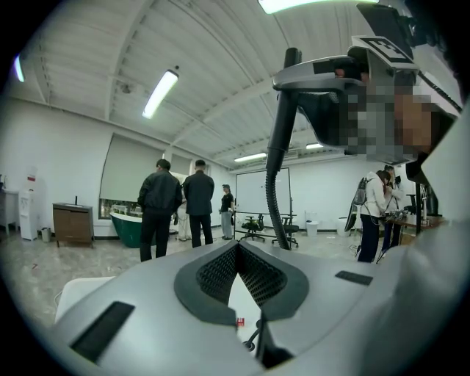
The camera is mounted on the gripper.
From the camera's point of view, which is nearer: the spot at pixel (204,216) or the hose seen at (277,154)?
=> the hose seen at (277,154)
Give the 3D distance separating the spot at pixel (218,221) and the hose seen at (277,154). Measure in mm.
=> 4698 millimetres
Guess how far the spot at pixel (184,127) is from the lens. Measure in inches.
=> 97.3 inches
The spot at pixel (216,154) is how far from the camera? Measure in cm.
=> 409.0 centimetres
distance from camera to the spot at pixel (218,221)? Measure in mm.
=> 4504 millimetres
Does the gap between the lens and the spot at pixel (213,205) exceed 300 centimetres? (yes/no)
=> yes
